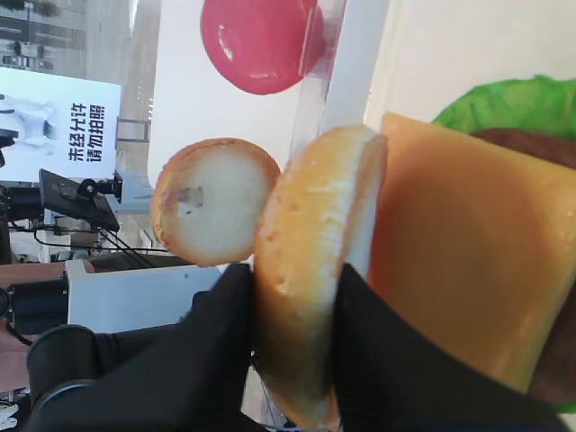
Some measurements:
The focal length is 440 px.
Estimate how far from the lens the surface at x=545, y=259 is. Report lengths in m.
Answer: Roughly 0.126 m.
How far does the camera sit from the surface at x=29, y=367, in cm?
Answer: Maybe 40.4 cm.
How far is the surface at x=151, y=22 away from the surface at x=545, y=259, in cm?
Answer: Looks like 399.8 cm.
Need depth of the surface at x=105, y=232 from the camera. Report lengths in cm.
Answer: Maybe 113.2 cm.
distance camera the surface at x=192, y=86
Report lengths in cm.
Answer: Somewhere near 53.3 cm.
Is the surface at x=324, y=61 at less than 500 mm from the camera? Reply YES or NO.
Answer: YES
